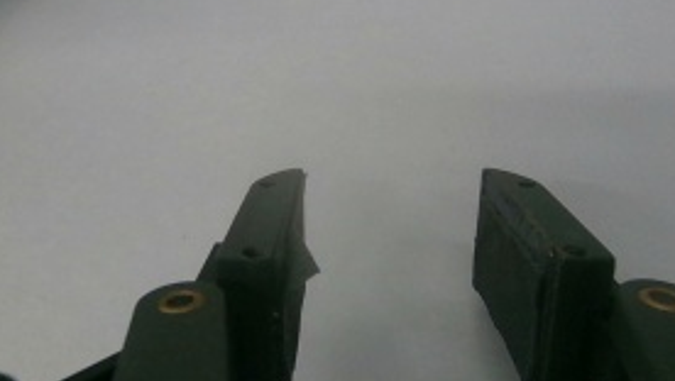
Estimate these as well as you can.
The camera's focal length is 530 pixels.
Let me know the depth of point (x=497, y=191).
about 3 in

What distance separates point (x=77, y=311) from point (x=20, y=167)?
about 3 in

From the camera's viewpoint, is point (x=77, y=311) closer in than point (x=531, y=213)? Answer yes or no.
no

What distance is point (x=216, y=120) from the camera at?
about 7 in

